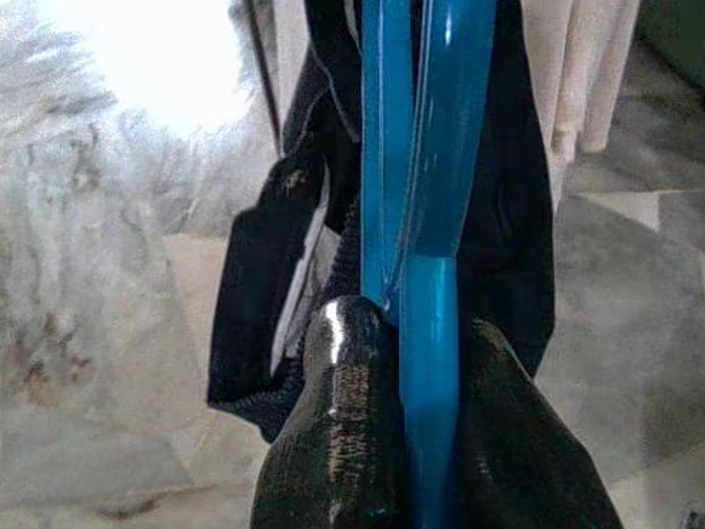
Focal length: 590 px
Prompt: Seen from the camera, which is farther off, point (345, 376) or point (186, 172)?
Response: Point (186, 172)

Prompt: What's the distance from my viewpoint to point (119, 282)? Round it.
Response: 42 in

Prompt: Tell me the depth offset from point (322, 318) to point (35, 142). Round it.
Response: 51 in

